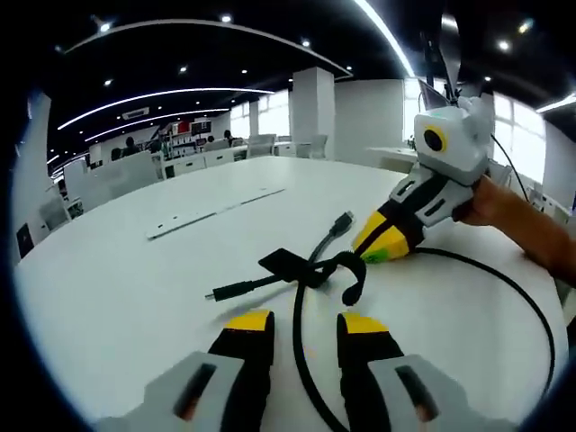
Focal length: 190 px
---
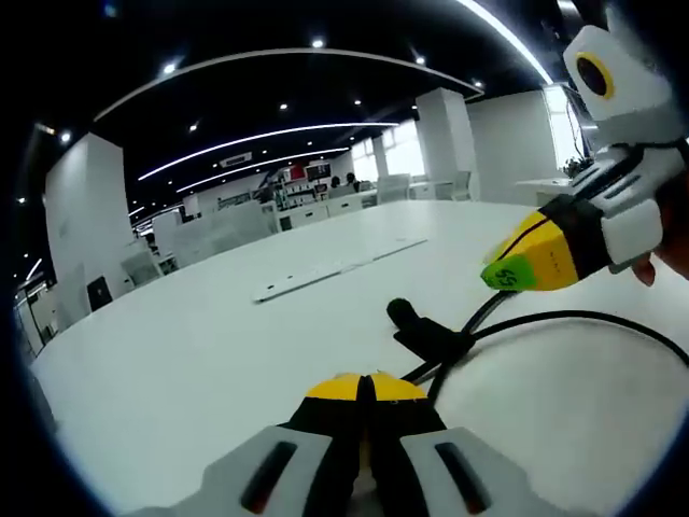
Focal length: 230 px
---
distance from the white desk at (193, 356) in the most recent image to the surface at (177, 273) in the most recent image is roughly sixty-four centimetres
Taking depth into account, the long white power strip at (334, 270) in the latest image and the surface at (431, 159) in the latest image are four hundred thirty-eight centimetres apart.
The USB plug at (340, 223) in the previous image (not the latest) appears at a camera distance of twenty-four centimetres.
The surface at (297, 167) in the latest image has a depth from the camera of five hundred twenty-three centimetres.
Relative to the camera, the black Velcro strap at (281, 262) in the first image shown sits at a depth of eighteen centimetres.
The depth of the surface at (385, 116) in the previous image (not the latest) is three hundred eighty-two centimetres.
